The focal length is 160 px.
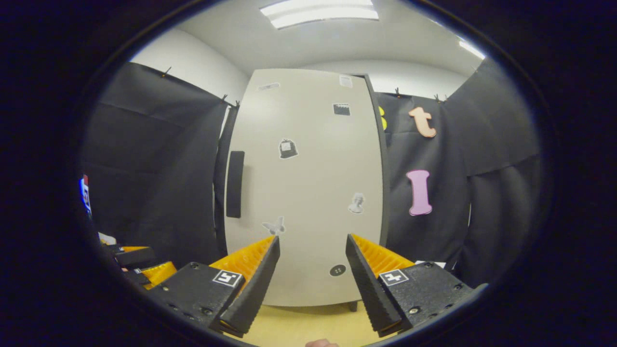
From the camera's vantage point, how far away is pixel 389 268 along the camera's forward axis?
0.078m

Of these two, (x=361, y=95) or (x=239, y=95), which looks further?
(x=239, y=95)

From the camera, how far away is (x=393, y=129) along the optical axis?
93.2 centimetres

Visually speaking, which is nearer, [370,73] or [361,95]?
[361,95]

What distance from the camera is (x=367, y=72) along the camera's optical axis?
1127 mm

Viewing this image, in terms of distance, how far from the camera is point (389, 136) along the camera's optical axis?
3.060ft

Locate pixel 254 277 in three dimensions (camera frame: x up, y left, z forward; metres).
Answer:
(-0.073, 0.035, 0.075)

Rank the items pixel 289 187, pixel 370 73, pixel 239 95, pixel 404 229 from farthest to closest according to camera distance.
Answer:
pixel 239 95 > pixel 370 73 > pixel 404 229 > pixel 289 187

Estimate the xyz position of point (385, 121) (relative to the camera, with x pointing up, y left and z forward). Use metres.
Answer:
(0.459, -0.553, 0.965)

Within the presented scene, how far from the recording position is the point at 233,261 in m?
0.088

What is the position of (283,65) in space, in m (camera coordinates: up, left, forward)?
(1.762, 0.364, 1.593)

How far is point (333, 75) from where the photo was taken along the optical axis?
40.6cm

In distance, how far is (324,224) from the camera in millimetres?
323

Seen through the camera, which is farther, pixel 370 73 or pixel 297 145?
pixel 370 73

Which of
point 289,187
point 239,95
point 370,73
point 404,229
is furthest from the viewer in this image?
point 239,95

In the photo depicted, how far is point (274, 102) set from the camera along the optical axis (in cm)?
36.0

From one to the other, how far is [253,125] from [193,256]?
104.0cm

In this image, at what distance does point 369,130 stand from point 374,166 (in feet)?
0.357

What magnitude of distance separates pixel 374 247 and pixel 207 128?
1.323 metres

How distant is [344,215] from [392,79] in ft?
4.951

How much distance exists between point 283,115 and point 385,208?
35.6cm

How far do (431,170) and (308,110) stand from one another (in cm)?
89.5

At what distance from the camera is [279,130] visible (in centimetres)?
34.8
